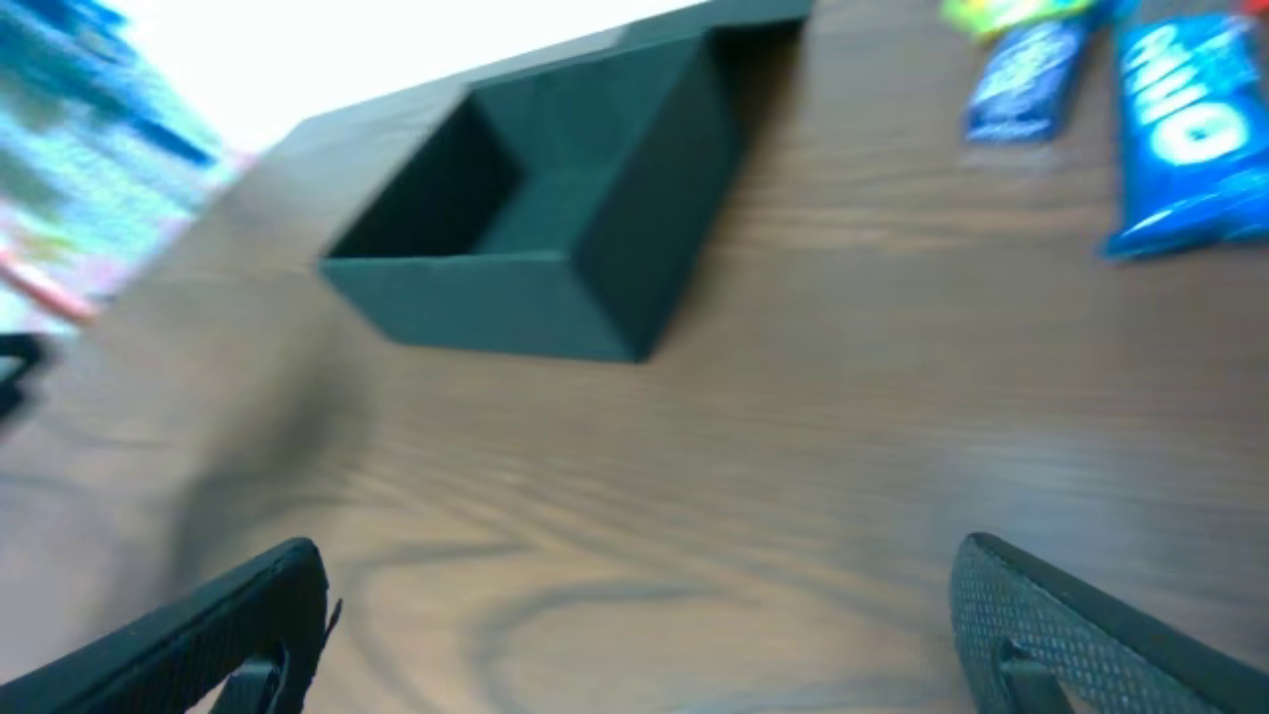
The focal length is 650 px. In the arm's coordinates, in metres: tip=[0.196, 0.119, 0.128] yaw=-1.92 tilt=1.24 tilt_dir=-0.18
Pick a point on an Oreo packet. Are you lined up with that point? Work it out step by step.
Oreo packet: pixel (1196, 118)
Where the gripper would land if lowered straight down: below the image
Gap right in the image ~ 0.179 m
Gap up in the image ~ 0.186 m
Image right, in the arm's axes = (cos(yaw), sin(yaw)) = (cos(-1.92), sin(-1.92)) = (-0.342, -0.940)
Image up, in the arm's axes = (-sin(yaw), cos(yaw)) = (0.940, -0.342)
Move = gap right * image right + gap up * image up = 0.179 * (-0.342, -0.940) + 0.186 * (0.940, -0.342) = (0.114, -0.232) m
New position = tip + move = (0.196, 0.119) + (0.114, -0.232) = (0.310, -0.113) m
Length of the move = sqrt(0.114**2 + (-0.232)**2) = 0.258 m
Lined up (within 0.02 m)? 0.258 >= 0.02, so no
